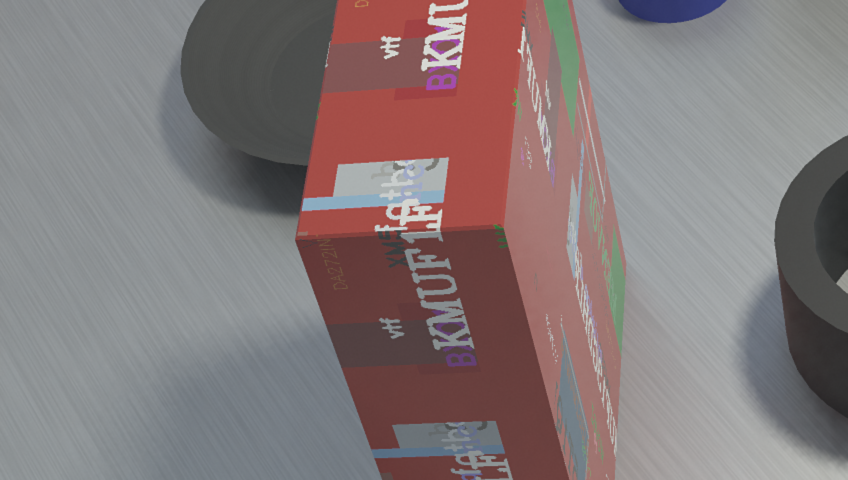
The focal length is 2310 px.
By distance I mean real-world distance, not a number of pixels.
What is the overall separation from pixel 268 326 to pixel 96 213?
100 mm

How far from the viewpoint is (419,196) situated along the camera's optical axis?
60.8 cm

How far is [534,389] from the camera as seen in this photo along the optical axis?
2.123 feet

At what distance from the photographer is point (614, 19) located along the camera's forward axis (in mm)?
920

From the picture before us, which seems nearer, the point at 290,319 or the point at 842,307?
the point at 842,307

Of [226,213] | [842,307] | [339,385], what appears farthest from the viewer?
[226,213]

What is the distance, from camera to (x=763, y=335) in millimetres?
802

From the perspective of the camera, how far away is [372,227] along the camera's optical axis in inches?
23.80

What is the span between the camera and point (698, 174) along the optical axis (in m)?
0.86

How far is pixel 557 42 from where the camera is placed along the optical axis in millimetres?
703

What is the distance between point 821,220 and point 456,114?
0.20m

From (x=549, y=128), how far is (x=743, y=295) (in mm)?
164

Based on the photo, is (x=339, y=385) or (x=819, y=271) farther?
(x=339, y=385)

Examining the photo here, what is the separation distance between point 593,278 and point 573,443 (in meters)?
0.08

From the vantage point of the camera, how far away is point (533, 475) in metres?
0.68

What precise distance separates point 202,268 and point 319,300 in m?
0.26

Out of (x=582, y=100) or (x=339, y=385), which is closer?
(x=582, y=100)

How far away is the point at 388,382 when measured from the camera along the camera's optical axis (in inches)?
25.64

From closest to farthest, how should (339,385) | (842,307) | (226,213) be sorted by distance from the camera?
(842,307) < (339,385) < (226,213)

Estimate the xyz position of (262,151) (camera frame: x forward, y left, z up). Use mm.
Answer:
(875, 61, 33)

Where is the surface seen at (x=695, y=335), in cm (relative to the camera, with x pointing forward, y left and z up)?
(80.7, -9.5, -3.3)

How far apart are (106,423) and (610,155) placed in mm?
213

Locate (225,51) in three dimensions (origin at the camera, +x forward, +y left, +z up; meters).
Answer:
(0.930, 0.080, 0.076)
